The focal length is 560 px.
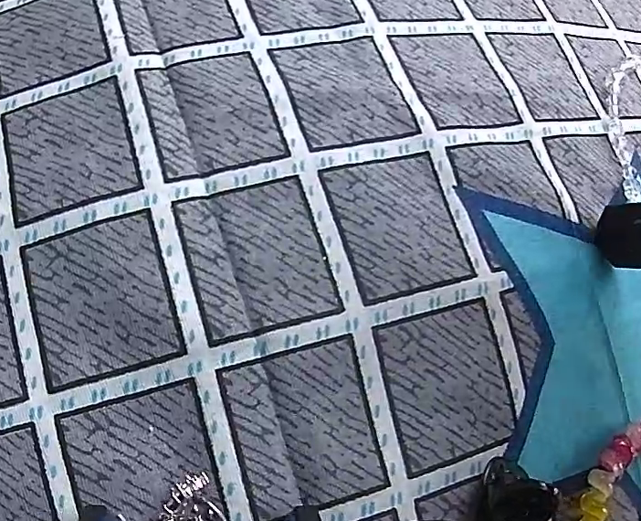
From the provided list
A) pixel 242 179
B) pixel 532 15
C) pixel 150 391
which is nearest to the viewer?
pixel 150 391

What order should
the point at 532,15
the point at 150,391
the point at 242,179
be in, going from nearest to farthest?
1. the point at 150,391
2. the point at 242,179
3. the point at 532,15

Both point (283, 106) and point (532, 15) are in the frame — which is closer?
point (283, 106)

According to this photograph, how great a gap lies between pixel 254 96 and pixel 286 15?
0.036m

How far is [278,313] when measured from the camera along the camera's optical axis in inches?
5.28

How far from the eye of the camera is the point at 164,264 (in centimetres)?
13.2

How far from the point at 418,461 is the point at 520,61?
0.139 metres

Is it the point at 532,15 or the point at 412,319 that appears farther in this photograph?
the point at 532,15

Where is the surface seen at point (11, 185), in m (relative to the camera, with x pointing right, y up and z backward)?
(-0.079, 0.023, -0.131)

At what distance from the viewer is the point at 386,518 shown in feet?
0.408

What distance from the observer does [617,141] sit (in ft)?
0.601

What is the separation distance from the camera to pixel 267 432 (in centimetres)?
12.5

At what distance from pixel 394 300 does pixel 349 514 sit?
2.11 inches

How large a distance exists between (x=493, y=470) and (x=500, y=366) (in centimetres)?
2.8

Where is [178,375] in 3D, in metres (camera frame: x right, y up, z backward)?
(-0.032, -0.026, -0.124)

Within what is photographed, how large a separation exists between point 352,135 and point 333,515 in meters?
0.100

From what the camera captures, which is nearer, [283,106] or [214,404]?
[214,404]

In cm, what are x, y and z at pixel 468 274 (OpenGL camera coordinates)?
(4.0, -0.3, -15.0)

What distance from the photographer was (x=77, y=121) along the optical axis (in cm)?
14.0

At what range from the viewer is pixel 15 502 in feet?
0.352

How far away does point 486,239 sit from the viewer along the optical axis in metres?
0.156

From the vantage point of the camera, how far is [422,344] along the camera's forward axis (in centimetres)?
14.1

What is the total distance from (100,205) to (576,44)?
0.184 metres
